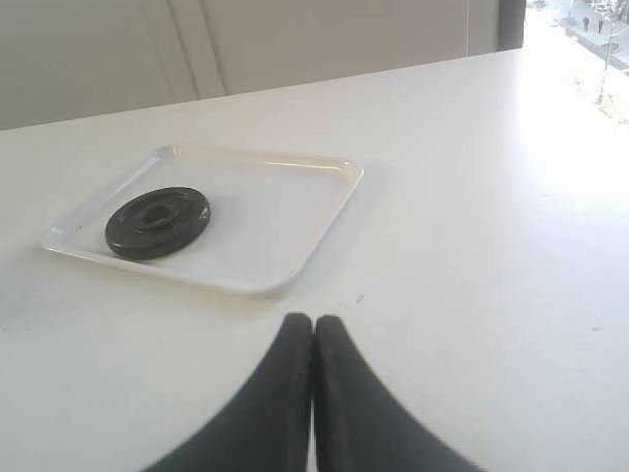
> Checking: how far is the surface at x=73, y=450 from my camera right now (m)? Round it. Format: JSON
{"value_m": 0.31}
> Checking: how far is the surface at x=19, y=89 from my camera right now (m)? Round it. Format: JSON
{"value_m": 0.82}
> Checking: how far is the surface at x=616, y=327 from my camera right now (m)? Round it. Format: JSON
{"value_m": 0.31}
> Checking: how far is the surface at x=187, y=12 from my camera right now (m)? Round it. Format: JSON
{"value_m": 0.76}
